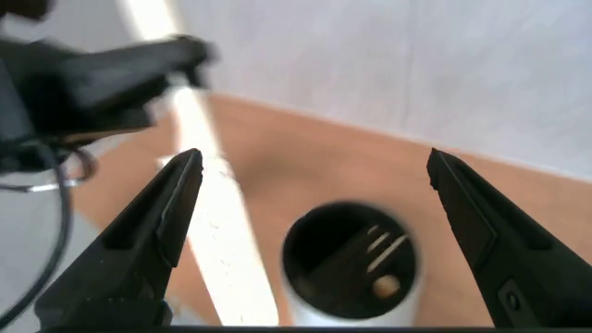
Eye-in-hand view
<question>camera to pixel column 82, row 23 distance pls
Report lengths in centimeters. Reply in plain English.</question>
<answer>82.2cm or so.</answer>
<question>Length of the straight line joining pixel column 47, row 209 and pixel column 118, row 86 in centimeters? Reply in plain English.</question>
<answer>About 94.5cm.</answer>
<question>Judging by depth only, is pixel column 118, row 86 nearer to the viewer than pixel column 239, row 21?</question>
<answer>yes</answer>
